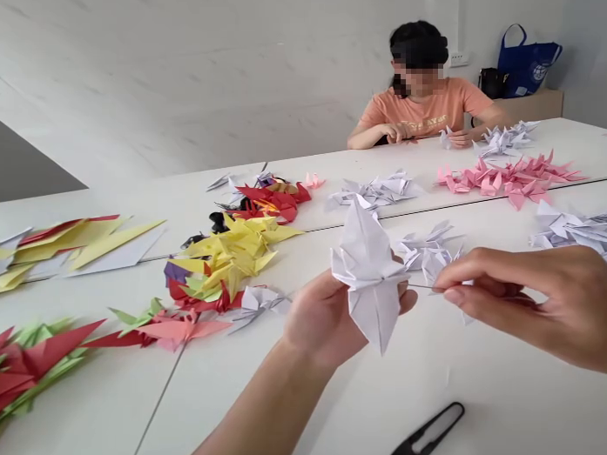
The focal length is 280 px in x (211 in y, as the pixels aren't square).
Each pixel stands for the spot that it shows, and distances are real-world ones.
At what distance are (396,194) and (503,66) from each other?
1.78 metres

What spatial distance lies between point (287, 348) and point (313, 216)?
19.05 inches

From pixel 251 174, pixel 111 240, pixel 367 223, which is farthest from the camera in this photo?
pixel 251 174

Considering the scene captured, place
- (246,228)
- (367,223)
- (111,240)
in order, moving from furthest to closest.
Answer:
(111,240) → (246,228) → (367,223)

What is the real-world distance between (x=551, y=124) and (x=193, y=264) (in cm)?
117.8

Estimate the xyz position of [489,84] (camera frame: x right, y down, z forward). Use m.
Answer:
(1.180, -1.270, 1.502)

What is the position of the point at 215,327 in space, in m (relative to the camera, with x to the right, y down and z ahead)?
(-0.120, 0.197, 0.484)

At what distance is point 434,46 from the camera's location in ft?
2.48

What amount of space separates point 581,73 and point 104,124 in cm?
289.1

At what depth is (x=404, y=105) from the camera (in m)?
1.03

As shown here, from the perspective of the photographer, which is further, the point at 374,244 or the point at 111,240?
the point at 111,240

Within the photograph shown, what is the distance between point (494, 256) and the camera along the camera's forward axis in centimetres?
11.6

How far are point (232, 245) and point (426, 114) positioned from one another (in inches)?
39.10

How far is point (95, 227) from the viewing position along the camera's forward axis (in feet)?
3.22

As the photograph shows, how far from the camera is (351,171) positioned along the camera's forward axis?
35.87 inches

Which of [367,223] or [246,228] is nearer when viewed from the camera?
[367,223]

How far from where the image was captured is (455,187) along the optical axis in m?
0.58

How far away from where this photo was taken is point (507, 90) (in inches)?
56.87

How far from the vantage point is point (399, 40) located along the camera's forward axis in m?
0.80

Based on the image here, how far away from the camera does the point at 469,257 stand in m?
0.12

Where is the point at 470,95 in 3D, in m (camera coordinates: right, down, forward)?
(0.636, -0.703, 0.928)

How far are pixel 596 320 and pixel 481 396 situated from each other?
0.26 meters

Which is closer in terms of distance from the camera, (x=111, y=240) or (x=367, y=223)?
(x=367, y=223)
